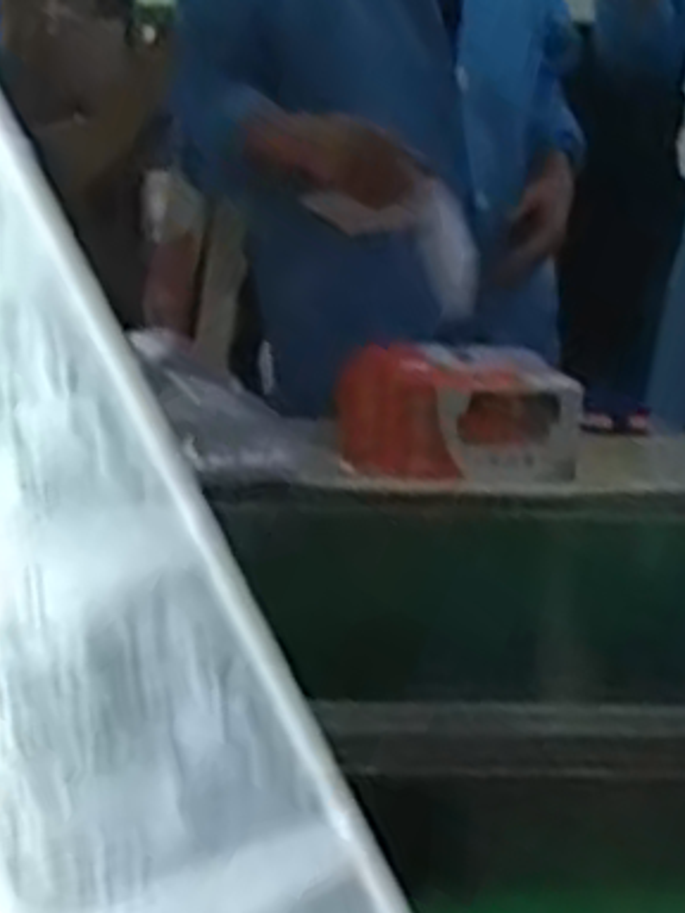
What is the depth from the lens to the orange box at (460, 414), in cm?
153.9
